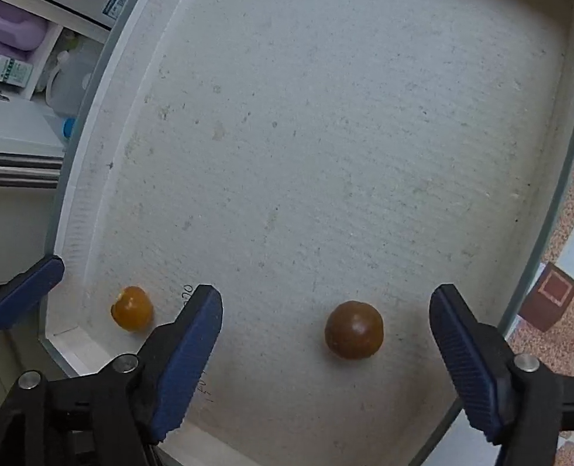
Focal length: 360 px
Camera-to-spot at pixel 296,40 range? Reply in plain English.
From the viewpoint of this photo, the spot at pixel 296,40 is 0.14 metres away.

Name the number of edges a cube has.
A cube has 12 edges.

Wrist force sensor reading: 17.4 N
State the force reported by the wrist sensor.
The wrist sensor reports a force of 17.4 N.

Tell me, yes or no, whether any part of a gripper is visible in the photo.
Yes, dark gripper fingers are visible.

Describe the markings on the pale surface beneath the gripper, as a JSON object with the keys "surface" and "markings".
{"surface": "pale grey-white", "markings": "small dark specks and smudges"}

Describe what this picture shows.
A dark two-fingered gripper is held over a pale, speckled tray-like surface with two small round brownish-orange objects on it.

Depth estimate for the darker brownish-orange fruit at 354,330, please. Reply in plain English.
The darker brownish-orange fruit at 354,330 lies at roughly 0.13 metres from the camera.

